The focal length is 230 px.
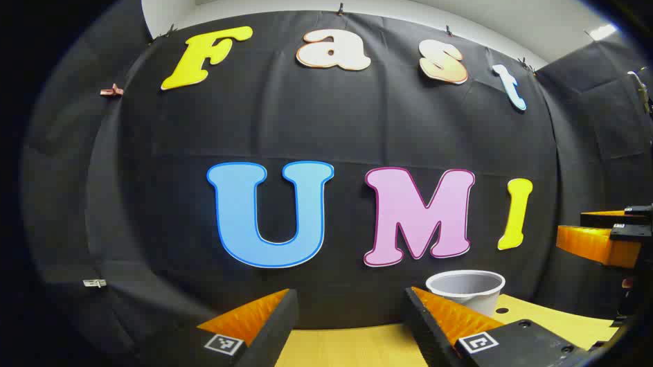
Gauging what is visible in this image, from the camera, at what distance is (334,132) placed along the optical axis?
0.56 meters

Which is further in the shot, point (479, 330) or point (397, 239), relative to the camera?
point (397, 239)

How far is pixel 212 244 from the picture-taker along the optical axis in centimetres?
52.1

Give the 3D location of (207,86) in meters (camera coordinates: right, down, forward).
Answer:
(-0.366, -0.334, 0.541)

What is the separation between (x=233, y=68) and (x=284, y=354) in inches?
38.37

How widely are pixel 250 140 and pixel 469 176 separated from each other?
0.63 meters

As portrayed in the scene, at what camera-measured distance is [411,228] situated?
0.56 meters

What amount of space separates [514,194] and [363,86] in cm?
66.7

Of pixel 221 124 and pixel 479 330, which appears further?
pixel 221 124

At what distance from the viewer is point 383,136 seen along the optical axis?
56.3 cm

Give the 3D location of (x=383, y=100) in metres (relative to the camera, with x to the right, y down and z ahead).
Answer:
(0.155, -0.268, 0.568)

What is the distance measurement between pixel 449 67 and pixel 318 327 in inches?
42.75

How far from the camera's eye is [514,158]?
58.0 centimetres

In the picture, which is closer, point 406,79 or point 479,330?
point 479,330

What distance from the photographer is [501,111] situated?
59.0 cm

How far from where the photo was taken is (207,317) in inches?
20.23

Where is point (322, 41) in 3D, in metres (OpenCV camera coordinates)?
(-0.024, -0.516, 0.575)

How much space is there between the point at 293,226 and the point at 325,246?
105mm

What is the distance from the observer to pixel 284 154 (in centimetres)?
54.7

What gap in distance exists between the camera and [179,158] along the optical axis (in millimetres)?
528

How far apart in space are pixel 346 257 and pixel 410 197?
25.4 cm
